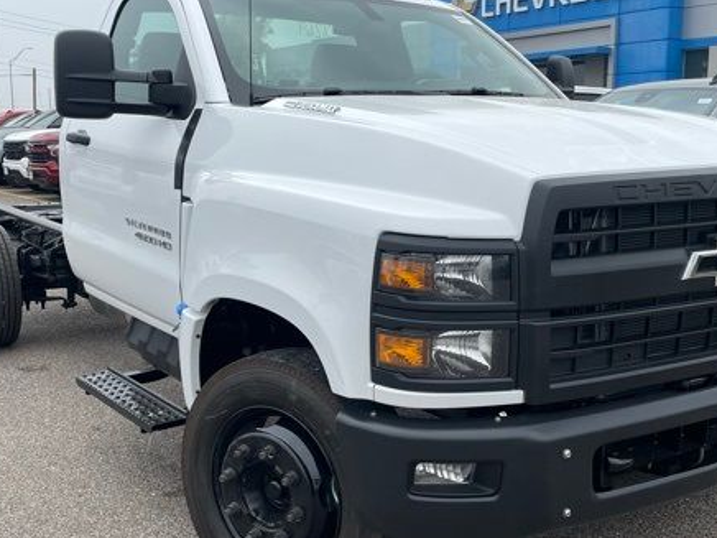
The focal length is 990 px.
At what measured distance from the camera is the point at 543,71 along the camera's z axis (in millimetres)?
5094

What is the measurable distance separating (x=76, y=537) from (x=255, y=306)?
1.20m

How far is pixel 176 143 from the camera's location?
12.4ft

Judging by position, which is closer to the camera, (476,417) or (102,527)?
(476,417)

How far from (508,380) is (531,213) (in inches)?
17.2

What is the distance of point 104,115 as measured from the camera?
372cm

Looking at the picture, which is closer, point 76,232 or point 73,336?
point 76,232

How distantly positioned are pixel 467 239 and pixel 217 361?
4.70 feet

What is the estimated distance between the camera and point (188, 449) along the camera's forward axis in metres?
3.32

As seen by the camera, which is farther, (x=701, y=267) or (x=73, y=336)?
(x=73, y=336)

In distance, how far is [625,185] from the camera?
105 inches

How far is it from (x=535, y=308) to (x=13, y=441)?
3206 mm

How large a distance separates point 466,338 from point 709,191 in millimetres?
846

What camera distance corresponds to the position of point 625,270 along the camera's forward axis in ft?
8.70

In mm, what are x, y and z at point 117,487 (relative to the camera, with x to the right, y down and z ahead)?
(-1024, 930, 4206)

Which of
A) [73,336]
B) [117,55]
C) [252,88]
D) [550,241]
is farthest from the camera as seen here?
[73,336]

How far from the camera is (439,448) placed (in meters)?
2.57

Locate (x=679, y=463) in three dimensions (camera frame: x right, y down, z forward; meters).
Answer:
(0.98, 0.59, 3.00)

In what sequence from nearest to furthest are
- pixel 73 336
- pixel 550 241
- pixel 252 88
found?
pixel 550 241 → pixel 252 88 → pixel 73 336

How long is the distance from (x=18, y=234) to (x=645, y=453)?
16.9ft

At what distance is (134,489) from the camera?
4.19 m

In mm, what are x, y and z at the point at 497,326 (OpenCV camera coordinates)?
(357, 148, 2548)

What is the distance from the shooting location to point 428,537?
8.79 ft
